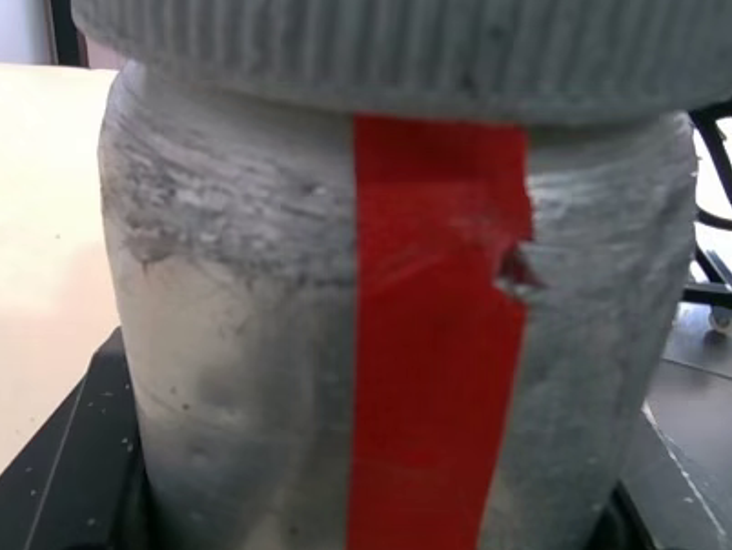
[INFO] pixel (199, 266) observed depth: 5.4 cm
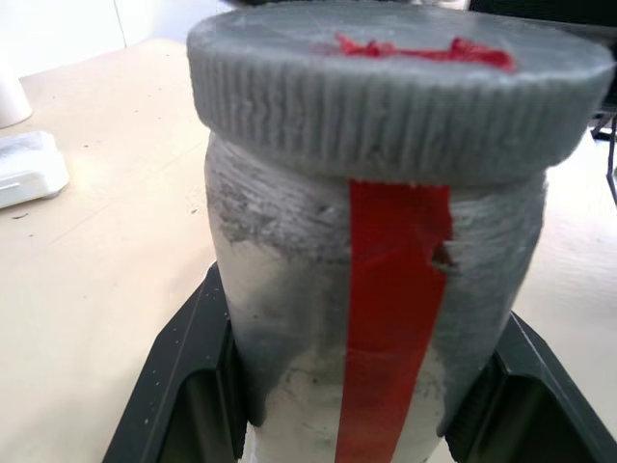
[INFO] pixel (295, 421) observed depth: 6.2 cm
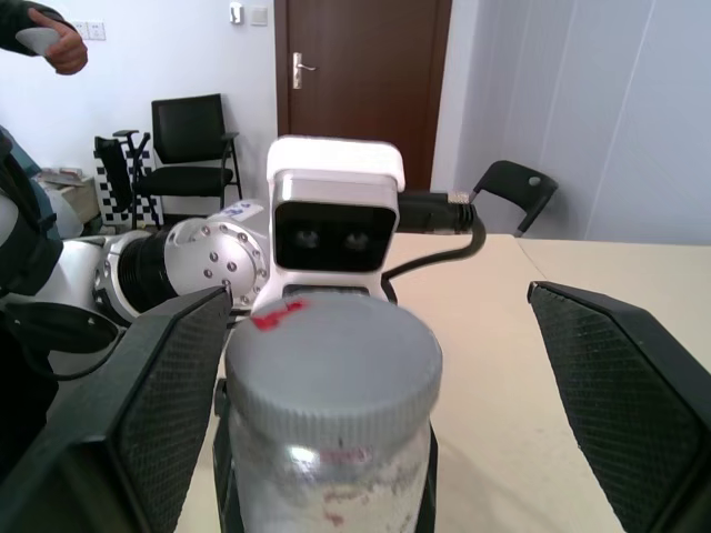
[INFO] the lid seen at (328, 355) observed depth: 8.8 cm
